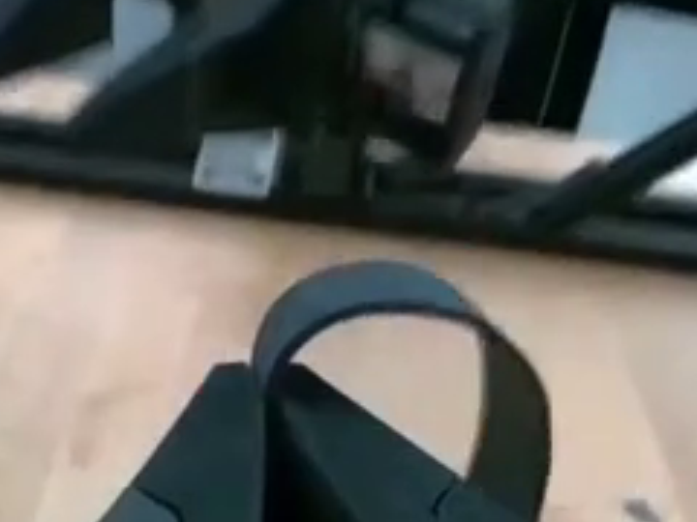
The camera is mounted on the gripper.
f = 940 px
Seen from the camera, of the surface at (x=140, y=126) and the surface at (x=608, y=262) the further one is the surface at (x=608, y=262).
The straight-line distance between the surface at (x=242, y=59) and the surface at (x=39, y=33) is 5.9 cm.
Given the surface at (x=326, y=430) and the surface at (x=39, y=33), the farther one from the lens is the surface at (x=39, y=33).
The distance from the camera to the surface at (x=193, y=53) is 23.1 cm.
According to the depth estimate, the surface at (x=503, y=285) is 58.8 cm from the camera.
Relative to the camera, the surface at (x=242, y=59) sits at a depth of 24.5 cm.
